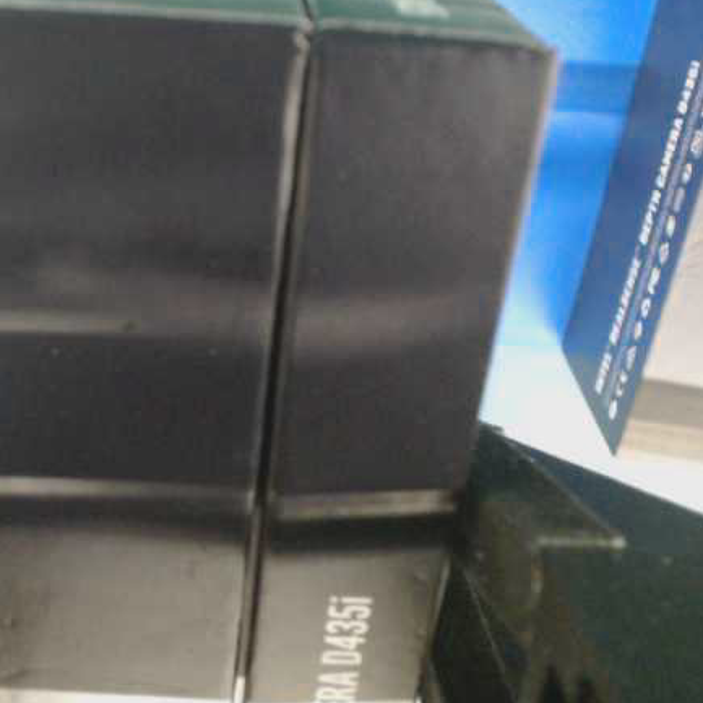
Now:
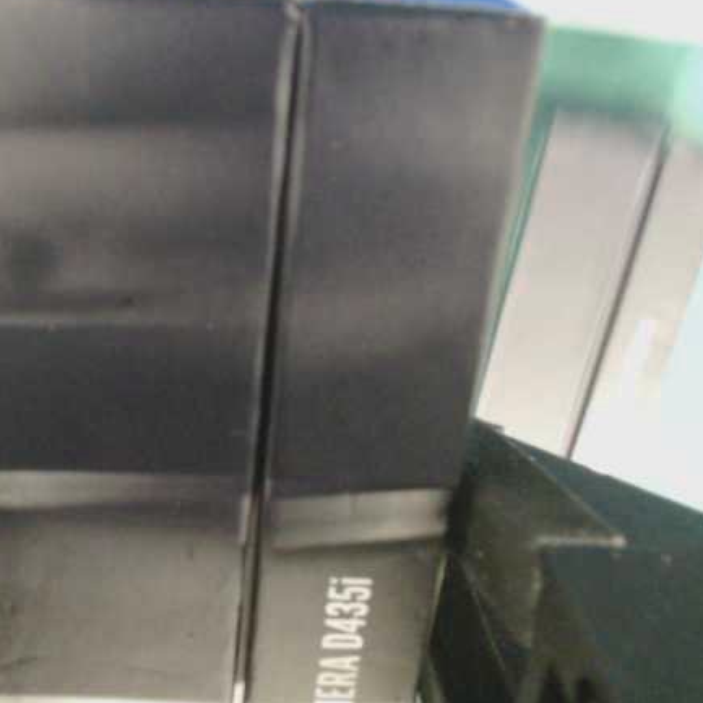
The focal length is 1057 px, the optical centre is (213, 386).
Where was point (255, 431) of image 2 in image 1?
moved
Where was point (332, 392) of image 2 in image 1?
moved
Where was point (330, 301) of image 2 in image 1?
moved
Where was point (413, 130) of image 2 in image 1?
moved
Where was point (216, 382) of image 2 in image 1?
moved
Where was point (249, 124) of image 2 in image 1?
moved
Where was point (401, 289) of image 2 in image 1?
moved
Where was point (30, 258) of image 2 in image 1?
moved
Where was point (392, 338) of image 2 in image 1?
moved
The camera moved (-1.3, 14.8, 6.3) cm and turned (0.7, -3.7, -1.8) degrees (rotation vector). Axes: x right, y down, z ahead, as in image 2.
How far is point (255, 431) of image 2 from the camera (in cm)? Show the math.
Match in image 1: it moved, so can't triangulate
Estimated depth ≈ 10.4 cm
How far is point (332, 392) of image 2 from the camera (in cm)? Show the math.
Match in image 1: it moved, so can't triangulate
Estimated depth ≈ 10.2 cm
